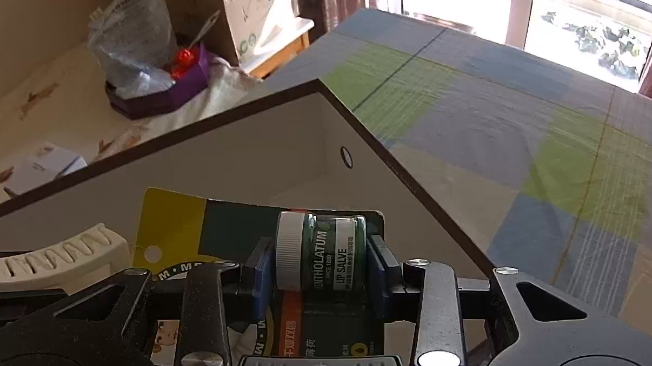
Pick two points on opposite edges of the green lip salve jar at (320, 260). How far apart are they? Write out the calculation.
Real span ≈ 2.7 cm
Endpoints: (319, 291), (322, 215)
Span in pixels = sqrt((322 - 319)^2 + (291 - 215)^2) = 76 px
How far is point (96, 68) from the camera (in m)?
1.251
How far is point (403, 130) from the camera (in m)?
0.461
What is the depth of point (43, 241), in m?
0.298
